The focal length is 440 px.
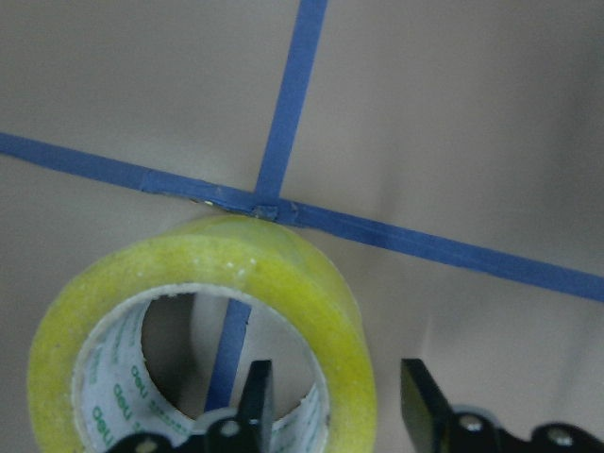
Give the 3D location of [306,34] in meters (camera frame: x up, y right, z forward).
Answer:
(0.075, 0.001, 0.168)

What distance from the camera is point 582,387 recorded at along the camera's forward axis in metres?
0.183

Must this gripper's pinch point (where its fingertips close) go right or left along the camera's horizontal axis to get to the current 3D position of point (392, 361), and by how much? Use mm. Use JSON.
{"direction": "right", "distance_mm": 26}

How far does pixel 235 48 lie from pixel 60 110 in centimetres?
7.6

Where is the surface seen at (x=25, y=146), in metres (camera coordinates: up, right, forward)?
(0.034, -0.116, 0.182)

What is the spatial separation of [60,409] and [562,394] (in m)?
0.193

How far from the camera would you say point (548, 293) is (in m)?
0.177

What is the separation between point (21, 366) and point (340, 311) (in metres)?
0.158

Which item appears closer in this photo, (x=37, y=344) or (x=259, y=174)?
(x=37, y=344)

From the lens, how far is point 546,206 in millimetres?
173

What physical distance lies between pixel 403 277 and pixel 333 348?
0.060m

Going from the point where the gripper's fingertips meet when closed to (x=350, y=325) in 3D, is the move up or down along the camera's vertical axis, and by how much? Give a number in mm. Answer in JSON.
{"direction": "up", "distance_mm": 29}

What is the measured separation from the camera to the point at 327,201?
17.7 centimetres

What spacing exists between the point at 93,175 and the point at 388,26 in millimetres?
132

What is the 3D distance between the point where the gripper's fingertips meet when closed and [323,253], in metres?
0.051

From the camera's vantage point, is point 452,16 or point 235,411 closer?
point 235,411

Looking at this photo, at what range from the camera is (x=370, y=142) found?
173 mm

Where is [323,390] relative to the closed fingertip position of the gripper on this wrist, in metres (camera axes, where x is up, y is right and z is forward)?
(0.007, -0.006, -0.024)

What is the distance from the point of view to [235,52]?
17.1cm

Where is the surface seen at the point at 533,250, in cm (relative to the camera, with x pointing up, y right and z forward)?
(-0.9, 9.2, 17.5)

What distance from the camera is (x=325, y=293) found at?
0.431 feet

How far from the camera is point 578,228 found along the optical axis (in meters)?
0.173

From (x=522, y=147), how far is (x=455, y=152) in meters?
0.026

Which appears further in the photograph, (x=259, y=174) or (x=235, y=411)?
(x=259, y=174)

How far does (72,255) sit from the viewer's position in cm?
18.7
